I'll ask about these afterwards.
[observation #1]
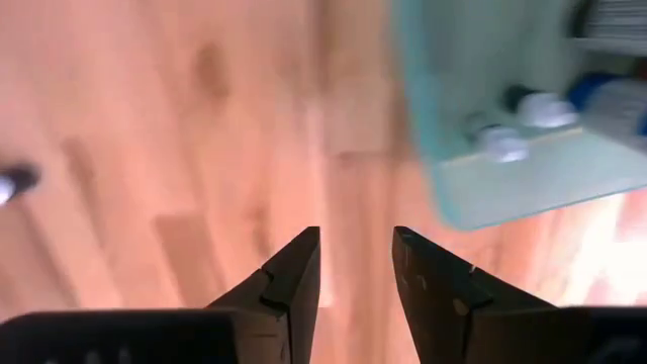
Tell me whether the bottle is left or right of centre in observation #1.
Right.
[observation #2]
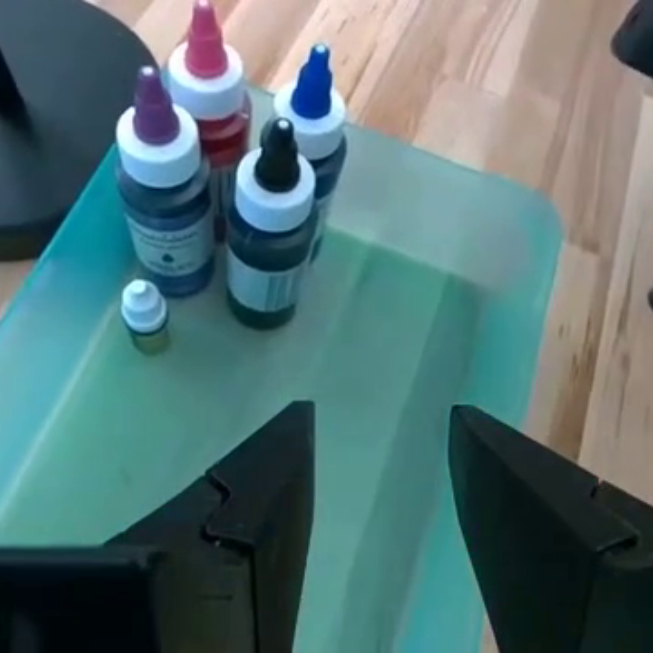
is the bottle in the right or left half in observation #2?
Left.
